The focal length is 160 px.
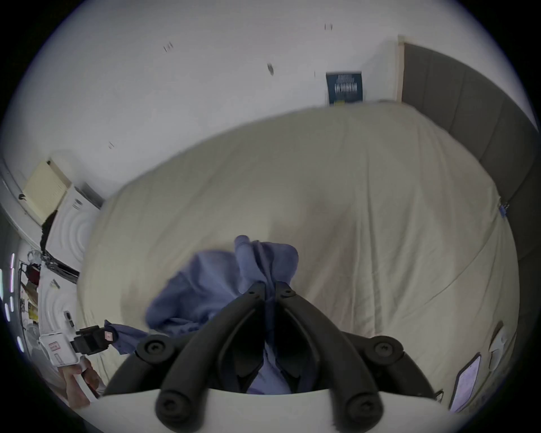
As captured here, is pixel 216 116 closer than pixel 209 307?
No

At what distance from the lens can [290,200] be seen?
0.32 m

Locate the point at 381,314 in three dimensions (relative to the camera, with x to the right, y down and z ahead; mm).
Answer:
(167, 147, 173)

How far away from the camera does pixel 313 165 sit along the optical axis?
0.35m

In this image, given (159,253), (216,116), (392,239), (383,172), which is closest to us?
(392,239)

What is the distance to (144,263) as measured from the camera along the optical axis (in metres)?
0.34

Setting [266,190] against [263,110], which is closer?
[266,190]

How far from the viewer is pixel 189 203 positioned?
40.7 cm

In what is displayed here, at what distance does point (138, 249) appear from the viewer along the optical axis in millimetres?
382

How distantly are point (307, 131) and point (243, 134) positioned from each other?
0.796 feet

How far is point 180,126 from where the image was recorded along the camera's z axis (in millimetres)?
603

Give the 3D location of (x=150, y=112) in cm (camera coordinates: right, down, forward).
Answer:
(-55.9, -48.4, 49.6)

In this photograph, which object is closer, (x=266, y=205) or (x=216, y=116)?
(x=266, y=205)

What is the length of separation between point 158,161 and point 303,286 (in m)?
0.94

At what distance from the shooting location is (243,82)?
0.50 metres

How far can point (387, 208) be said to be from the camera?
0.25 meters

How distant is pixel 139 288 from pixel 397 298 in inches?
22.50

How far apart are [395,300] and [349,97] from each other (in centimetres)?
76.3

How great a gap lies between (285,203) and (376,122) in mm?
423

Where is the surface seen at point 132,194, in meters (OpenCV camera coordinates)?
(-0.715, -0.118, 0.622)

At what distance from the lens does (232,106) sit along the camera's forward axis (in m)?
0.58

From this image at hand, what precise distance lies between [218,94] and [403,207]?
74.8 centimetres

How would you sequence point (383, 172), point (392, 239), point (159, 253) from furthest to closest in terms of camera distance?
point (159, 253) > point (383, 172) > point (392, 239)
